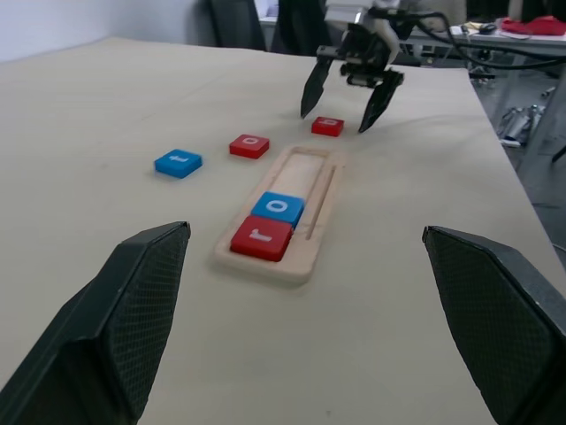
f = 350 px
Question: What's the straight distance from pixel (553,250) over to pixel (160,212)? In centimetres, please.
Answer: 28.4

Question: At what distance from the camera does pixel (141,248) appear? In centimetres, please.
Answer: 7.3

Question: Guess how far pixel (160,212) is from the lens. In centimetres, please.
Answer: 26.2

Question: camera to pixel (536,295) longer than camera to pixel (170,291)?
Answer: No.

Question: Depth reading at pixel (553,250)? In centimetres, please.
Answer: 24.2

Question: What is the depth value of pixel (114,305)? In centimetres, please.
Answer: 6.0

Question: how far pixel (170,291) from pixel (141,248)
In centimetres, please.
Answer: 1.9

